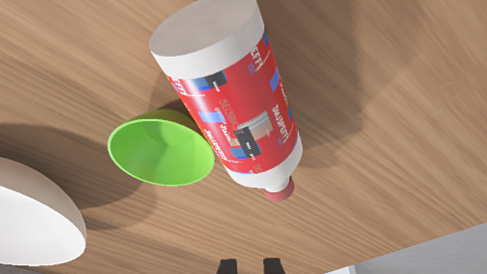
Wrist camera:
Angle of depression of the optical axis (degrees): 42°
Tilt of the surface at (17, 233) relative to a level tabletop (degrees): 42°
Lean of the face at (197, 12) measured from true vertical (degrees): 0°
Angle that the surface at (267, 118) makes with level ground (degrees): 39°
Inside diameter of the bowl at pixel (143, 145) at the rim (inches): 3.4 inches
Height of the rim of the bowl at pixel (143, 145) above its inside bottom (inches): 1.3 inches
